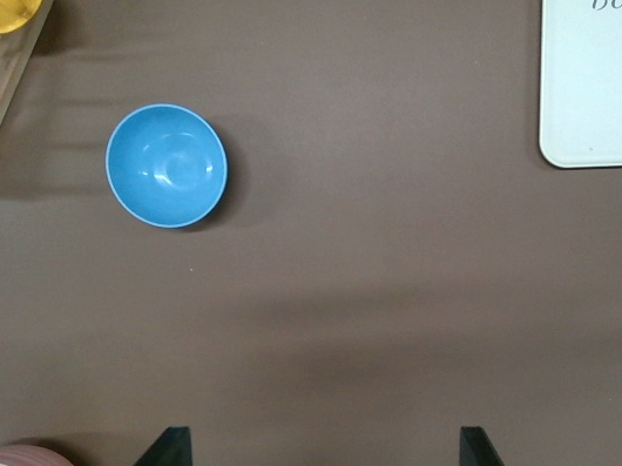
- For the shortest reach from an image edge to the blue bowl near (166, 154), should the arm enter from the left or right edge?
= left
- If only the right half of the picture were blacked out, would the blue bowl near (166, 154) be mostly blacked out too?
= no
